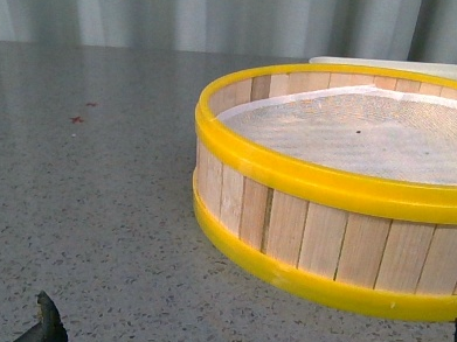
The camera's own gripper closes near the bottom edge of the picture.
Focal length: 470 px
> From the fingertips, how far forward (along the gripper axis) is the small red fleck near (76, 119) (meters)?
Around 0.347 meters to go.
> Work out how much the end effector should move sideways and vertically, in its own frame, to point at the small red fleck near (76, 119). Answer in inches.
The gripper should go 5.3 inches left and 2.1 inches down.
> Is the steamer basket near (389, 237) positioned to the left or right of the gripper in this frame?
Right!
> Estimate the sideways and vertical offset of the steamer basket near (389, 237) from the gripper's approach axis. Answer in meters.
In the gripper frame, pointing the fingers straight at the steamer basket near (389, 237) calls for a shift of 0.064 meters right and 0.029 meters down.
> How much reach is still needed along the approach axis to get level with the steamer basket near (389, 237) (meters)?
Estimated 0.090 meters.
